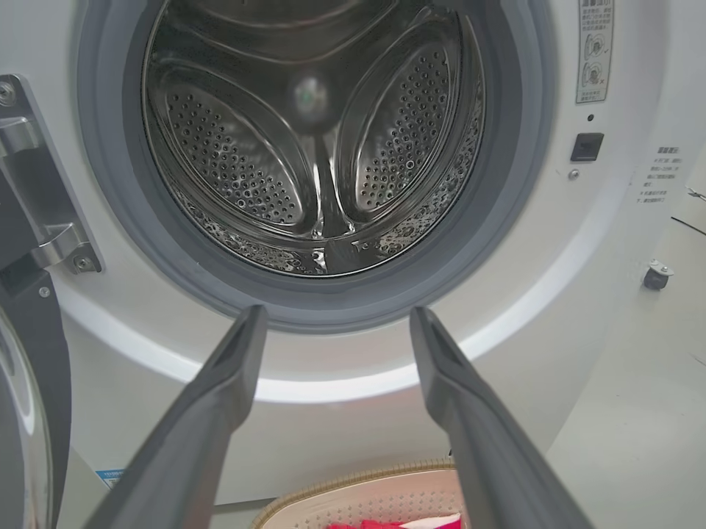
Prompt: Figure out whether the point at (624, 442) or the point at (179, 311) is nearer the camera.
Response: The point at (179, 311).

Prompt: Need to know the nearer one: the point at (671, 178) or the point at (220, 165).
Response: The point at (671, 178).

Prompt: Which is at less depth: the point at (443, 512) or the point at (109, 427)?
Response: The point at (109, 427).

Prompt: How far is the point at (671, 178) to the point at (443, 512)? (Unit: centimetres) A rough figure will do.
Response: 39 cm.

